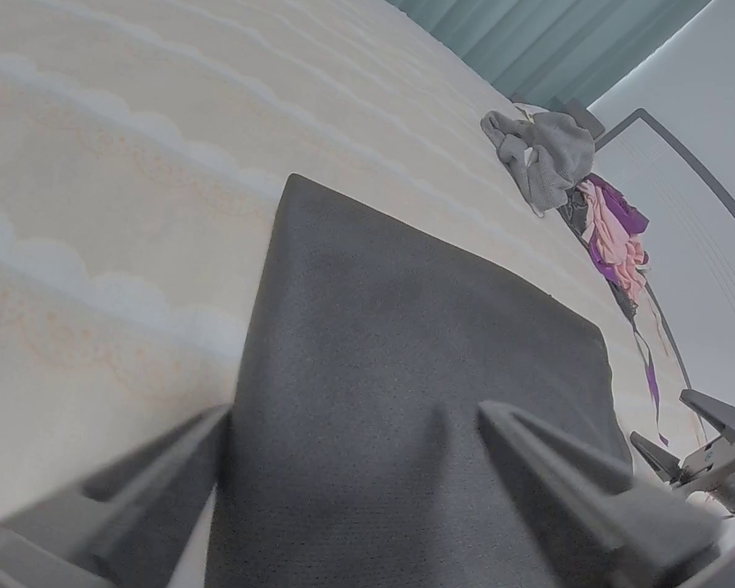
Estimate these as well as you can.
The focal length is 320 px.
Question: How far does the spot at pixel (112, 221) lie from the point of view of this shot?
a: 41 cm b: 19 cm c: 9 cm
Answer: c

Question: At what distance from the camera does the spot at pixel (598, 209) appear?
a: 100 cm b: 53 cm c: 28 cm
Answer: b

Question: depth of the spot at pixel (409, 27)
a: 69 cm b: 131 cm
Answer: a

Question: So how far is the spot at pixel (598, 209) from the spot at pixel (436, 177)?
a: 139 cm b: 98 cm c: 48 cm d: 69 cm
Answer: c

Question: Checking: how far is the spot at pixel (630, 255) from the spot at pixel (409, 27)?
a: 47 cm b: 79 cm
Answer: b

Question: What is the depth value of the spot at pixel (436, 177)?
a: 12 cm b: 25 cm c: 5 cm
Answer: b

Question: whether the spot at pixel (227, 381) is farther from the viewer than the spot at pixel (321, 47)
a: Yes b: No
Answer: b

